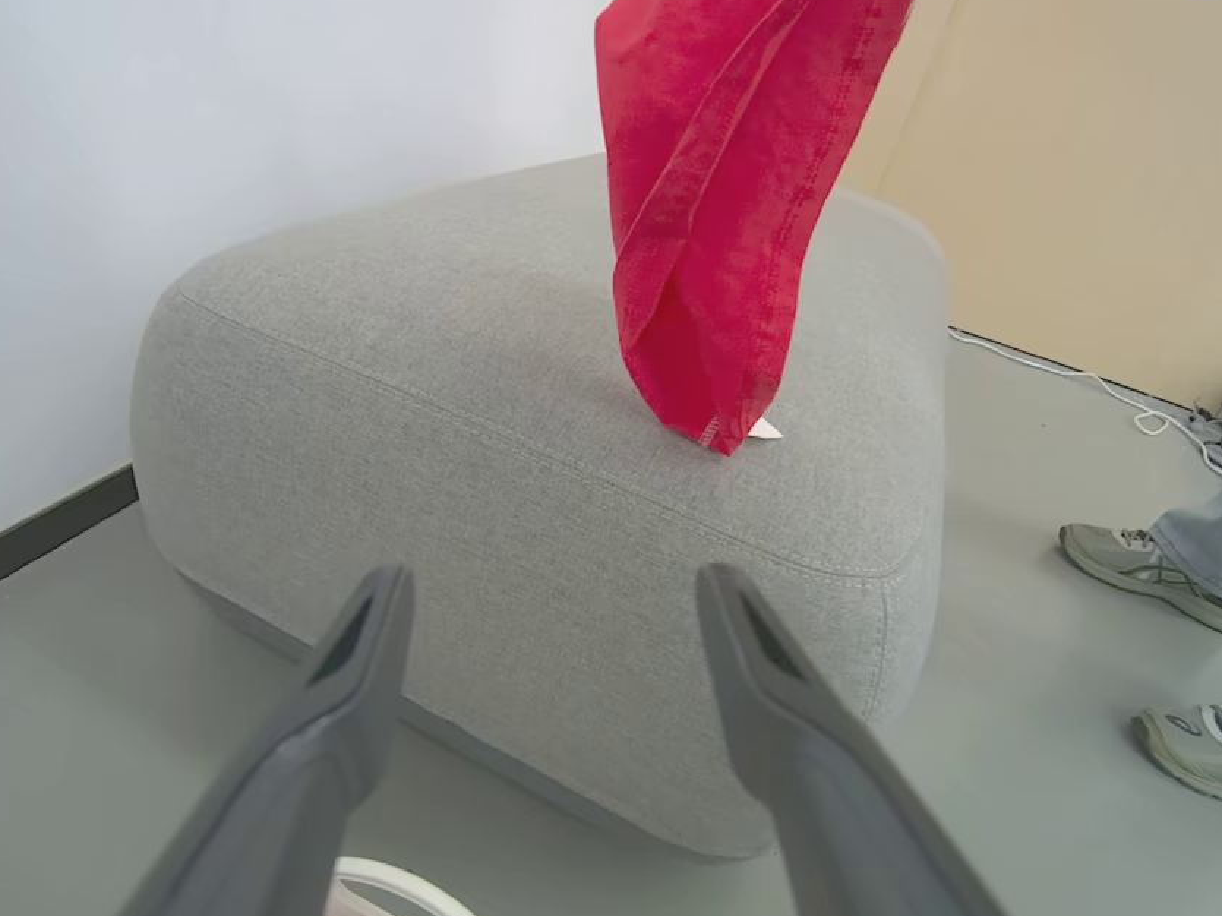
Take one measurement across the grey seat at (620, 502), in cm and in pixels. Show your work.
True size ≈ 53.3 cm
Edge pixels: (133, 435), (938, 546)
Size in the image = √((938 - 133)² + (546 - 435)²) = 813 px
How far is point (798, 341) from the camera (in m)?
0.505
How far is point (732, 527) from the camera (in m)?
0.371
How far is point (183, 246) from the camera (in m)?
0.687
